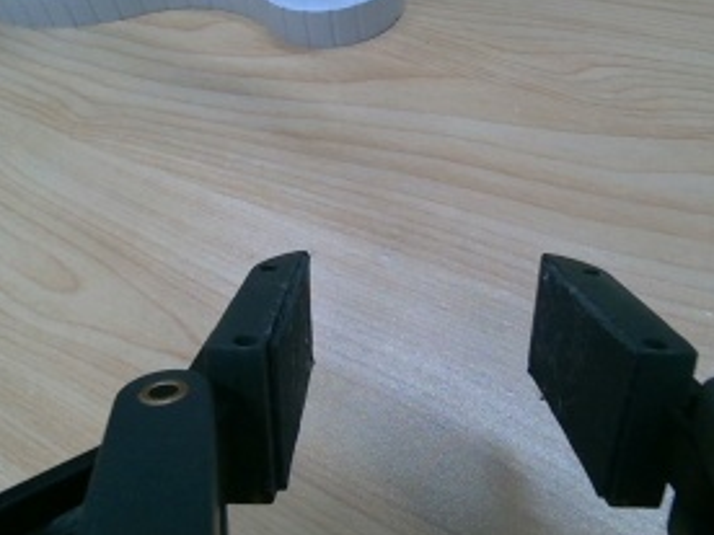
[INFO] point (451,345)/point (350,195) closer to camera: point (451,345)
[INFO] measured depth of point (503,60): 21 cm
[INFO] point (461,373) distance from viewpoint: 13 cm
